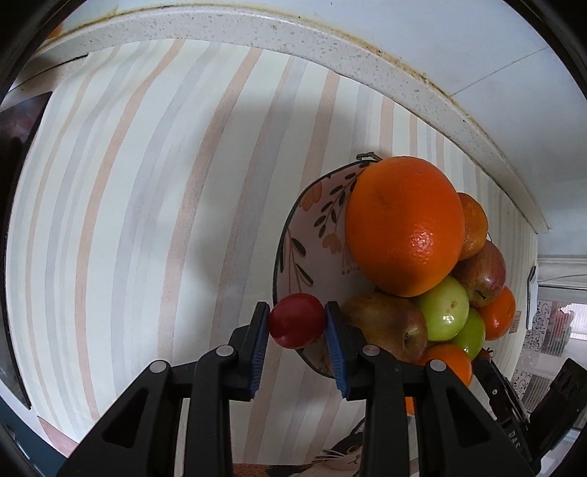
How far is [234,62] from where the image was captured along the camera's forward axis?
144mm

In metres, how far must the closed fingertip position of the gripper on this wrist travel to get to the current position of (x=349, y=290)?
0.05

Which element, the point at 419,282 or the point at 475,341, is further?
the point at 475,341

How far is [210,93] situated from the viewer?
0.459 ft

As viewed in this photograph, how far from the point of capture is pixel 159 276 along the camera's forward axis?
13.2cm

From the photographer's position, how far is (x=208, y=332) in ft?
0.46

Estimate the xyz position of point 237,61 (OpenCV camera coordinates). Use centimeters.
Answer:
(-5.2, -16.8, 14.4)

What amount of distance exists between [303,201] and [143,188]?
4.42 inches

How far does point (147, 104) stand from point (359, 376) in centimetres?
22.3

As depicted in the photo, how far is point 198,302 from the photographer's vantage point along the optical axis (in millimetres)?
139

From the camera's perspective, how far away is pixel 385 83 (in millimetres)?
168

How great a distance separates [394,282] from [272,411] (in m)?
0.14

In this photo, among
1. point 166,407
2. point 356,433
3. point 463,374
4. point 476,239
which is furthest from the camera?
point 356,433

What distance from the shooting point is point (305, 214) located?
135 mm

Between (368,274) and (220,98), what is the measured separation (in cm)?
16.8

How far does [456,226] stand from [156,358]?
0.21m

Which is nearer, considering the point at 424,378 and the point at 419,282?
the point at 424,378

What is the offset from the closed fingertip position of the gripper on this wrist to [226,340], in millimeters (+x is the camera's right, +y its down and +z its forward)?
(-48, 29, 13)

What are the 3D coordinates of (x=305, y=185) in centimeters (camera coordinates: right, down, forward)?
(0.8, -4.7, 16.1)

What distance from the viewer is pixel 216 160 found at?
0.14m

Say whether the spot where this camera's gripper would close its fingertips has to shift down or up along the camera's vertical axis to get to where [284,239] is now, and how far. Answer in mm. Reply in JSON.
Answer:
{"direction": "up", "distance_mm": 40}

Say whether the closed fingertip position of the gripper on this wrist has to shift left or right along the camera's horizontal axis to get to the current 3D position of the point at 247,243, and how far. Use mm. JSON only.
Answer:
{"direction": "left", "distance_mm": 32}

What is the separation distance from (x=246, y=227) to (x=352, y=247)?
2.78 inches

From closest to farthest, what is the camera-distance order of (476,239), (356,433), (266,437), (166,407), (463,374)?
(166,407) < (463,374) < (476,239) < (266,437) < (356,433)

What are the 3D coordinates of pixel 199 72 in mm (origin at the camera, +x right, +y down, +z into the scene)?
(-82, -151, 136)

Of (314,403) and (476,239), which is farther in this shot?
(314,403)

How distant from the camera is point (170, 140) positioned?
0.13 m
